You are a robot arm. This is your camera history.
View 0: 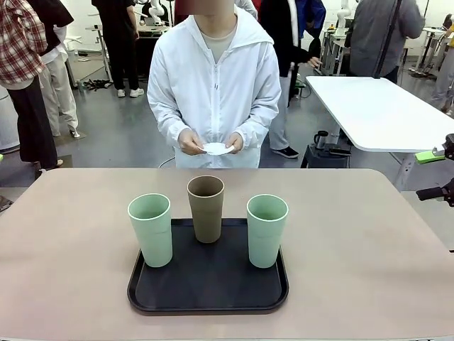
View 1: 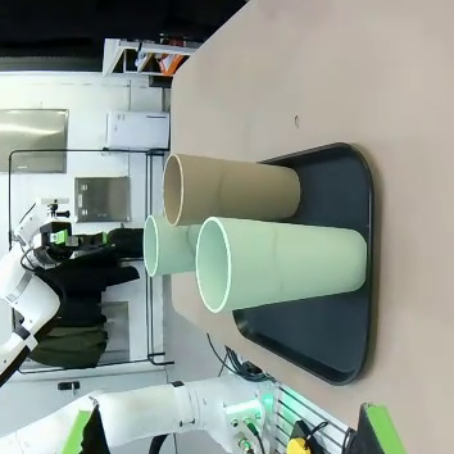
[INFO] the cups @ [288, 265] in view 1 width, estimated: 7.2 centimeters
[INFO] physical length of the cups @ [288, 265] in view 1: 17.2 centimeters
